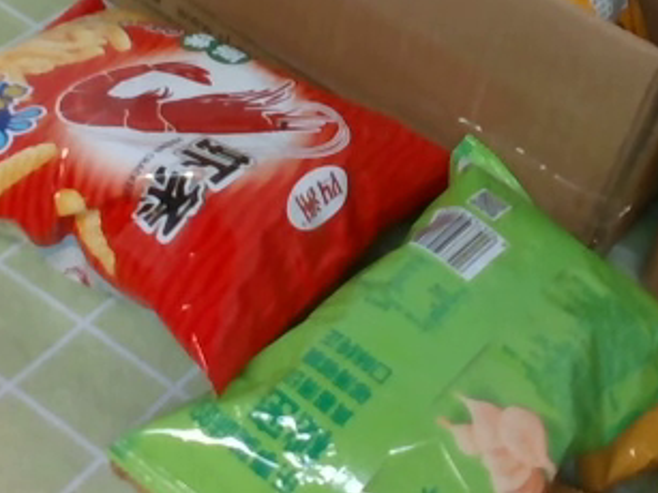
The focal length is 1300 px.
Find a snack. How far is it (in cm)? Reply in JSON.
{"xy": [219, 187], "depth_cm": 48.3}
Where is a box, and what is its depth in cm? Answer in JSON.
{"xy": [425, 31], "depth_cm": 56.3}
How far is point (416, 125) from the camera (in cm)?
59.9
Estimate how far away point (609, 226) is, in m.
0.57
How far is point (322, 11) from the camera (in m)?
0.60
